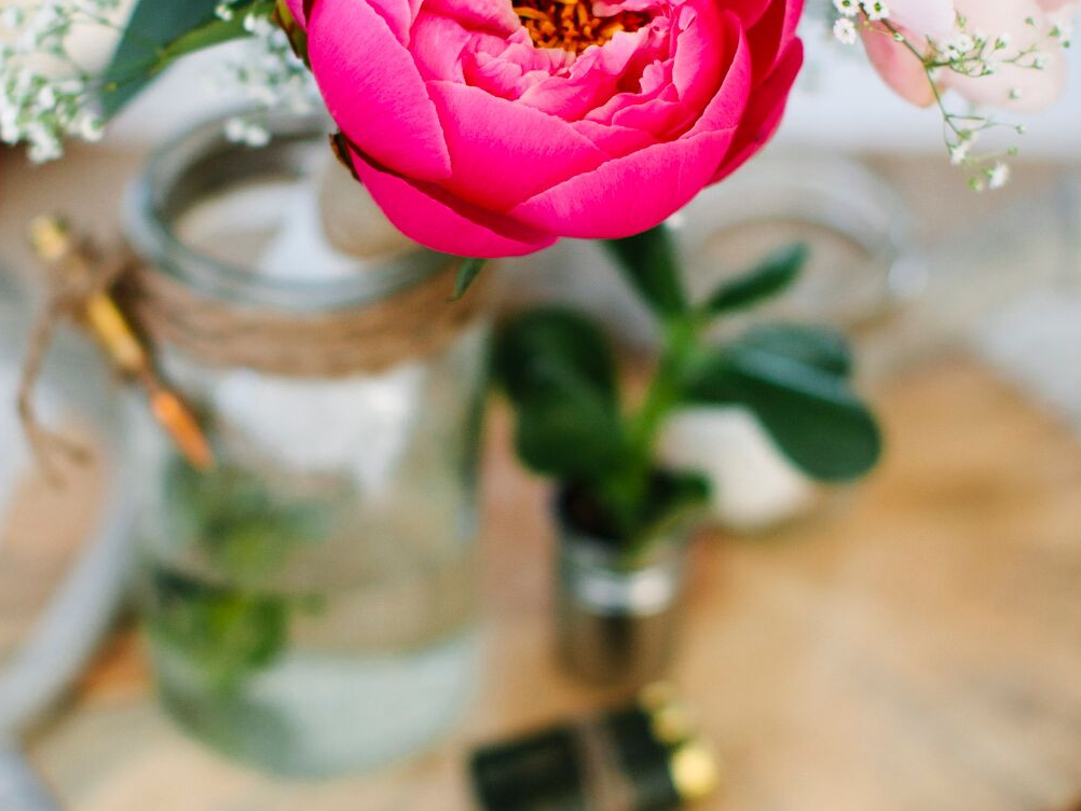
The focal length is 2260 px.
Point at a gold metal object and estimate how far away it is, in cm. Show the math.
Location: (123, 343)
Endpoints: (38, 214), (209, 467)
Apparent size = √((209 - 38)² + (467 - 214)²) = 305 px
Actual size ≈ 7.5 cm
Distance from the camera = focal length × actual size / apparent size = 2260 × 7.5 / 305 = 55.6 cm
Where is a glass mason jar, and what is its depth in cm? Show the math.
Location: (303, 465)
Endpoints: (270, 125), (342, 767)
Apparent size = √((342 - 270)² + (767 - 125)²) = 646 px
Actual size ≈ 16.7 cm
Distance from the camera = focal length × actual size / apparent size = 2260 × 16.7 / 646 = 58.4 cm
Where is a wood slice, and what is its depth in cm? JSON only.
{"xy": [816, 717], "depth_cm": 62.3}
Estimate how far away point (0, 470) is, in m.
0.709
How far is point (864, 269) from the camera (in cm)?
65.9
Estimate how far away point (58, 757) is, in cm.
61.1
